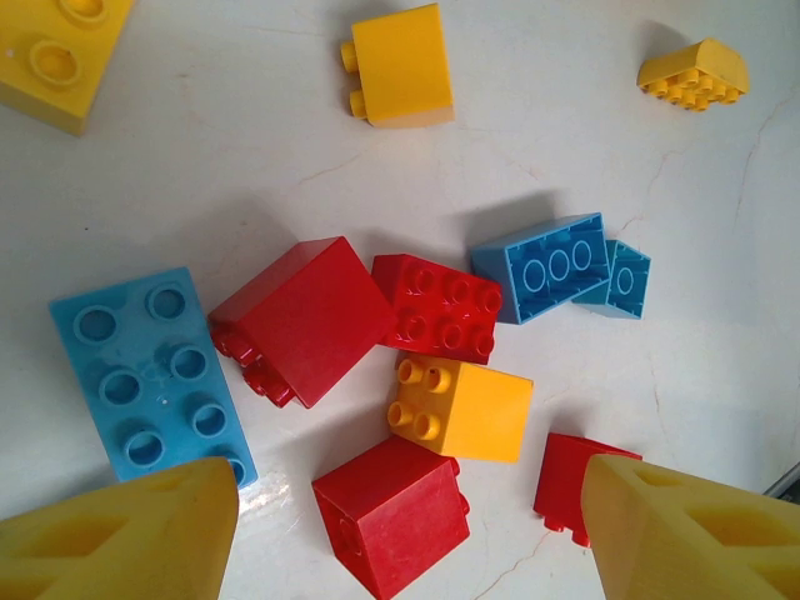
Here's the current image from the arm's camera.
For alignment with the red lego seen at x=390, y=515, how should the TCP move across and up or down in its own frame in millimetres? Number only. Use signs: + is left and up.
[5, -53]
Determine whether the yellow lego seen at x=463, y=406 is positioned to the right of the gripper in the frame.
Yes.
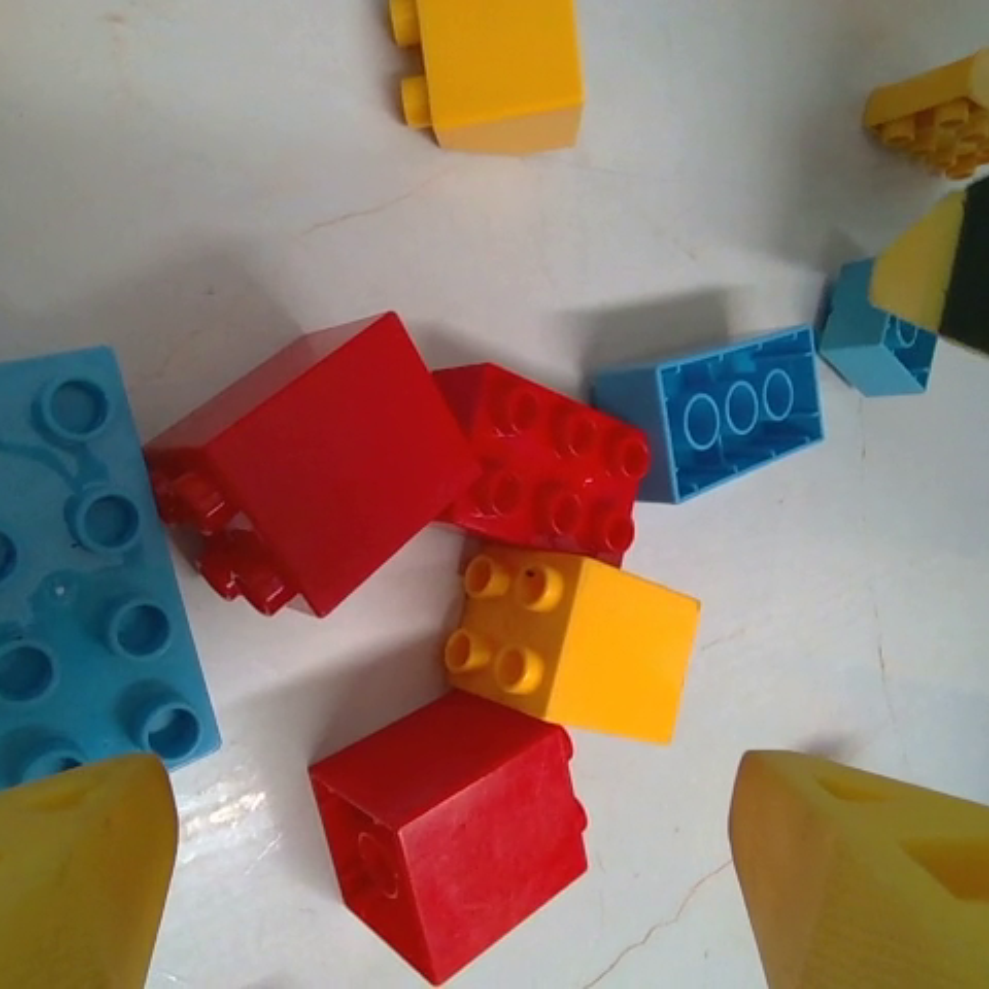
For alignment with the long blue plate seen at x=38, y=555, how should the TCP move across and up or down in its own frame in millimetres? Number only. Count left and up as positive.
[55, 18]
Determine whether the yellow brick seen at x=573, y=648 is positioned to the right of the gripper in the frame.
Yes.
